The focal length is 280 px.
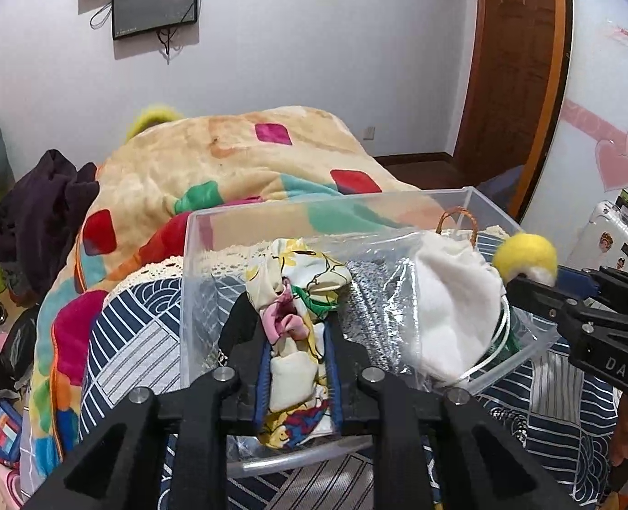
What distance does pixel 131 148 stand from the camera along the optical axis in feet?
1.793

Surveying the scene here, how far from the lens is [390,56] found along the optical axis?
1.371 meters

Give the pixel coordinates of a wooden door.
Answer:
[516, 60]

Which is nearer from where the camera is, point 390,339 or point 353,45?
point 390,339

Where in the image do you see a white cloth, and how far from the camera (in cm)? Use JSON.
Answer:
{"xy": [452, 293], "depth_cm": 13.9}

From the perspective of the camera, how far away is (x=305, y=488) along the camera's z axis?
0.114 metres

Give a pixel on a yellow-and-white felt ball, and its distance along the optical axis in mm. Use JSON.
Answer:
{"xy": [525, 251], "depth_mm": 135}

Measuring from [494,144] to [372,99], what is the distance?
3.149 feet

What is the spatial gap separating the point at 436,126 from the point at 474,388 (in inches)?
89.78

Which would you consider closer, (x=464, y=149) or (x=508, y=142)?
(x=508, y=142)

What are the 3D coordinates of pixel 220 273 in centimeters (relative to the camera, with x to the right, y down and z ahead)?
(-8.0, 1.6, 23.0)

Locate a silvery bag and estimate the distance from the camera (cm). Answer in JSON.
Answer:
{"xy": [369, 302], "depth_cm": 12.7}

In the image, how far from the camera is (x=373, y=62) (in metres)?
1.362

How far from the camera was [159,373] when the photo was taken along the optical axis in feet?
0.515

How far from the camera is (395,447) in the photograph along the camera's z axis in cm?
5.0

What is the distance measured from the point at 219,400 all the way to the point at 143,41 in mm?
1443

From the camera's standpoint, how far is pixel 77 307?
304mm

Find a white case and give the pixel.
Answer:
(611, 237)

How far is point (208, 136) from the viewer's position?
0.577 meters

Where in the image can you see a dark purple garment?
(41, 211)

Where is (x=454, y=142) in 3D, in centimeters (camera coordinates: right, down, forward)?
(117.0, -92.0, 198.9)

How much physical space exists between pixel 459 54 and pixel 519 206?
1.362 metres
